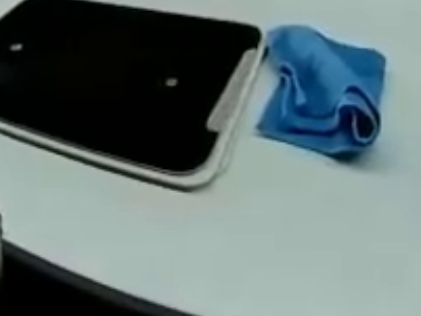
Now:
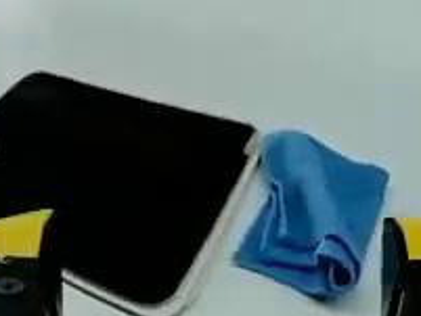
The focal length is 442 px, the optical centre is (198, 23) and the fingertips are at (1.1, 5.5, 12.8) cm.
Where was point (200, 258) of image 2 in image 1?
[224, 133]
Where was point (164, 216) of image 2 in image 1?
[183, 99]
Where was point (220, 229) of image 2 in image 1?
[240, 106]
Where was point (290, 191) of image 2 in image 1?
[301, 70]
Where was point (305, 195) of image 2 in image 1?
[316, 72]
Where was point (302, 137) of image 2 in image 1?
[304, 28]
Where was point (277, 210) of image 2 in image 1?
[292, 87]
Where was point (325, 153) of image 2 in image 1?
[328, 42]
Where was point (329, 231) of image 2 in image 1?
[347, 86]
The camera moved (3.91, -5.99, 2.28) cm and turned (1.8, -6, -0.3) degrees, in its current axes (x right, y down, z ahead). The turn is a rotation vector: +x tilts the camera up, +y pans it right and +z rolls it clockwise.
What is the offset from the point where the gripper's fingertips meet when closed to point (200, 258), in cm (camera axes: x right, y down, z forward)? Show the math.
In image 1: (224, 133)
Lens distortion: too large to triangulate
Depth by eye ≈ 21.8 cm
Right of the camera ≈ 0.1 cm
Down from the camera ≈ 12.9 cm
Offset = (right, down, depth) - fingertips = (0.1, 12.9, 21.8) - (1.1, 5.5, 12.8) = (-1.0, 7.4, 9.0) cm
Would the fingertips close on that exact spot? no
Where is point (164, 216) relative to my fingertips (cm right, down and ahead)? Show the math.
In image 1: (183, 99)
Lens distortion: too large to triangulate
Depth by eye ≈ 24.6 cm
Right of the camera ≈ -2.0 cm
Down from the camera ≈ 11.6 cm
Offset = (right, down, depth) - fingertips = (-2.0, 11.6, 24.6) - (1.1, 5.5, 12.8) = (-3.1, 6.1, 11.8) cm
Would the fingertips close on that exact spot? no
